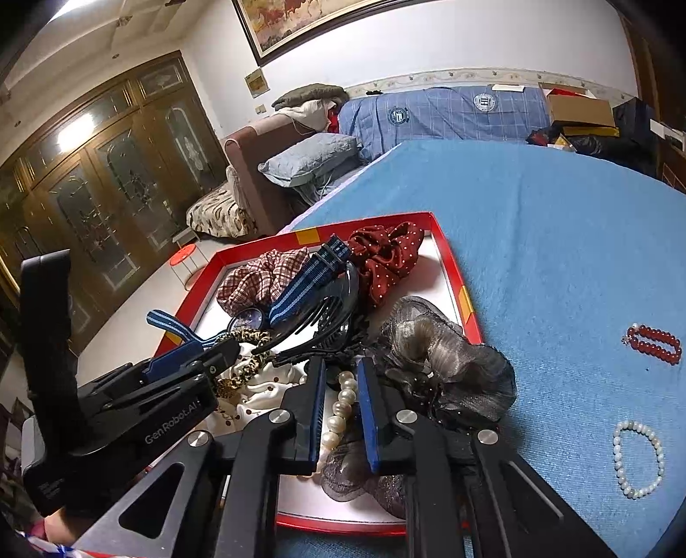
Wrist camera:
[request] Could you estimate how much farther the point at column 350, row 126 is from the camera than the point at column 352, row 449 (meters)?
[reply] 1.6 m.
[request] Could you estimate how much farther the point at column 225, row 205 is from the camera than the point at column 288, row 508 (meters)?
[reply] 2.0 m.
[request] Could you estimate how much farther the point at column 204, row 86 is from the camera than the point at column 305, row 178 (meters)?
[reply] 1.0 m.
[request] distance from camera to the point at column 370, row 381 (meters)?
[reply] 0.1 m.
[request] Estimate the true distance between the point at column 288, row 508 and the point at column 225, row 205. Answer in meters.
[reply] 2.4 m.
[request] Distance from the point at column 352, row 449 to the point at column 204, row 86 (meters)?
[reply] 4.1 m.
